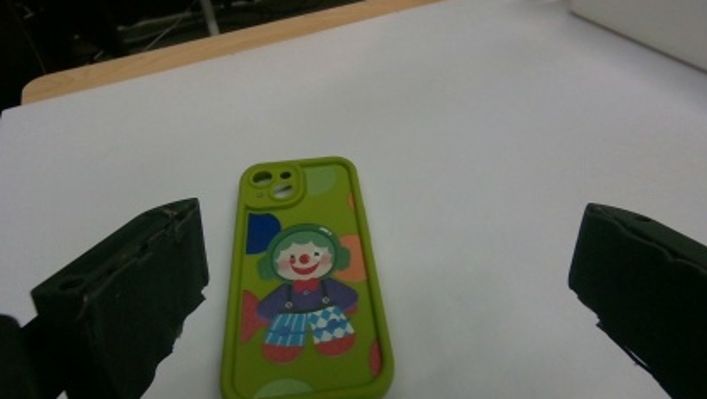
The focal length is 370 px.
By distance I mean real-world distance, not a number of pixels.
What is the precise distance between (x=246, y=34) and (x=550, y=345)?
1.420 ft

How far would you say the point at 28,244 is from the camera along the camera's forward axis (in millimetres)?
218

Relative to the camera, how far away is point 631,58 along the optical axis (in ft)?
1.175

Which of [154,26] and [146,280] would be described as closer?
[146,280]

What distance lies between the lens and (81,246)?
0.712 feet

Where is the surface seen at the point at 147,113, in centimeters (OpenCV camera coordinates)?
(-17.0, -7.1, 30.6)

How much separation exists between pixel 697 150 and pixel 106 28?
63.90 inches

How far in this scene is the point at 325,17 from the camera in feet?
1.533

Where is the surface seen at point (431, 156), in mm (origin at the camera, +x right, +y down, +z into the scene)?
(56, -31, 267)

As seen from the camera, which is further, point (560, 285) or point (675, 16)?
point (675, 16)

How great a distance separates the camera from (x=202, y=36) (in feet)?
5.704

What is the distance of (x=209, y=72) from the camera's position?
13.77 inches

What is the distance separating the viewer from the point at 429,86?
12.97 inches

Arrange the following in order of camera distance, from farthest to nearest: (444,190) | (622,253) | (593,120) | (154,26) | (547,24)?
(154,26) > (547,24) > (593,120) > (444,190) > (622,253)

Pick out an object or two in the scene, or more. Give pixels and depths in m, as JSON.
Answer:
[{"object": "phone", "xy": [306, 285], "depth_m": 0.188}]

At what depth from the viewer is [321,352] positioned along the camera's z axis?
16.6cm

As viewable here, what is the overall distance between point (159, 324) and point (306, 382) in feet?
0.333

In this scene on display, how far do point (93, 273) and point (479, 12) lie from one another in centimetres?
47.8
